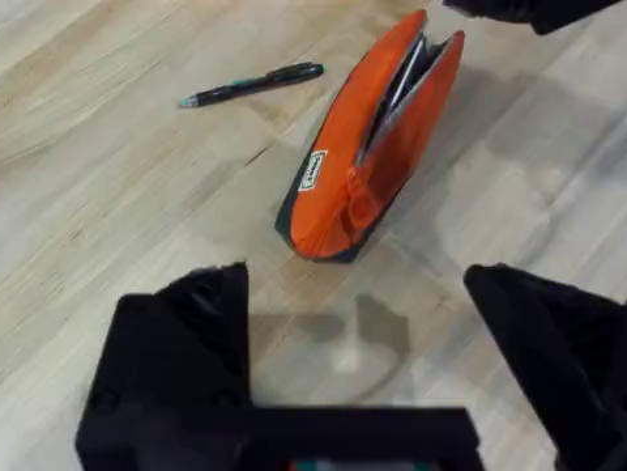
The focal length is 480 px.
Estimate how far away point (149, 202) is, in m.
0.429
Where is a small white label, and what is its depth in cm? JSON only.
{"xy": [316, 157], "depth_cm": 39.5}
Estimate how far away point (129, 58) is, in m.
0.466
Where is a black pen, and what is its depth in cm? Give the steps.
Pixel: (299, 72)
Endpoints: (181, 102), (323, 66)
Apparent span = sqrt((323 - 181)^2 + (102 - 66)^2) = 146 px
Actual span ≈ 14.2 cm
Depth = focal length * actual span / apparent span = 480 * 14.2 / 146 = 46.7 cm
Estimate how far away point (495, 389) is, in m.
0.401
